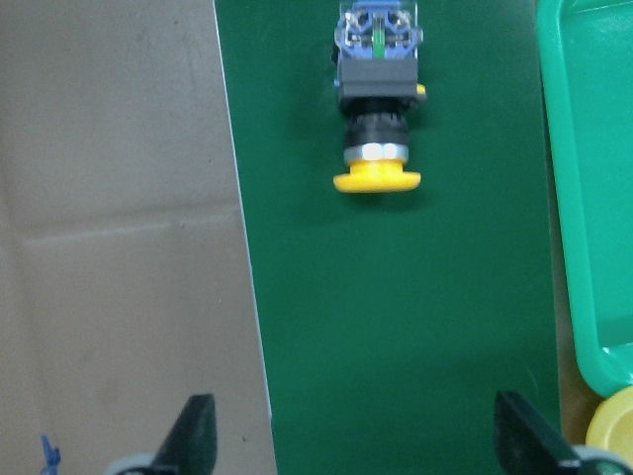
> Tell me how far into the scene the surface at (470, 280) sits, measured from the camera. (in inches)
That's 8.9 inches.
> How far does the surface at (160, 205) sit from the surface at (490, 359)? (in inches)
Straight line: 8.4 inches.
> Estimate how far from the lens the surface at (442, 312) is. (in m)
The camera is 0.227 metres from the surface at (442, 312).
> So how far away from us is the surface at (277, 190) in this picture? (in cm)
Estimated at 21.7 centimetres.
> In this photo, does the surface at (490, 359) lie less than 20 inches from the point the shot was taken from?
yes
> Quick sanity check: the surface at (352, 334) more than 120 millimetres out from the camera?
yes
